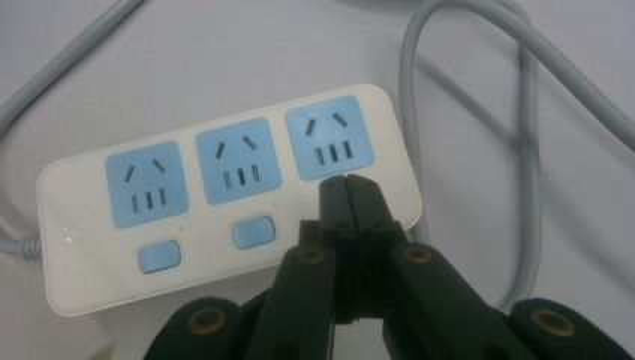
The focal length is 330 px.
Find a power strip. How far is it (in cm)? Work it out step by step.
Position in the image: (172, 209)
Edge pixels: (43, 243), (405, 152)
Apparent size = √((405 − 43)² + (243 − 152)²) = 373 px
True size ≈ 16.4 cm
Distance from the camera = focal length × true size / apparent size = 330 × 16.4 / 373 = 14.5 cm
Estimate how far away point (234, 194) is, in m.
0.143
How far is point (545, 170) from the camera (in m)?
0.172
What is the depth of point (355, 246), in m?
0.080
